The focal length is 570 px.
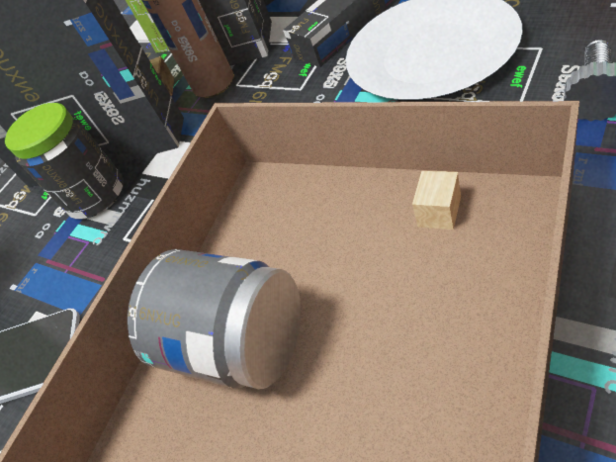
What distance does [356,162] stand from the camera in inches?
20.07

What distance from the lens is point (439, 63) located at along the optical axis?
56.8 cm

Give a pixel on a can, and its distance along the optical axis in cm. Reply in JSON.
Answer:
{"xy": [187, 32], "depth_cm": 59.2}

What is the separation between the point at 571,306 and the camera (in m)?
0.380

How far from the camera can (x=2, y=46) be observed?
51.4 cm

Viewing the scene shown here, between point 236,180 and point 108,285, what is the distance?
183 millimetres

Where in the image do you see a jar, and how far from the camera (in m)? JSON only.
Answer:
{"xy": [215, 318], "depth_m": 0.350}

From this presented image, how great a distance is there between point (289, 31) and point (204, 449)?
44.2cm

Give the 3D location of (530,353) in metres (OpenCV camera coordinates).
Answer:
(0.142, 0.078, 0.365)

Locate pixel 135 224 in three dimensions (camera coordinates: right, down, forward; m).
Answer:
(-0.172, -0.007, 0.561)

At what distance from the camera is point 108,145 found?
61.1 cm

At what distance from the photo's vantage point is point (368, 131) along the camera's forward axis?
0.472 metres

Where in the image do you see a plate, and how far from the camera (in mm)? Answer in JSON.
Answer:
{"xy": [433, 45], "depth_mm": 589}

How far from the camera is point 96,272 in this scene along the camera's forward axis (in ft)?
1.755

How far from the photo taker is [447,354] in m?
0.381

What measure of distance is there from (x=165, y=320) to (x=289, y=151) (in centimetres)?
22.3

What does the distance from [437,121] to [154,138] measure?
314mm
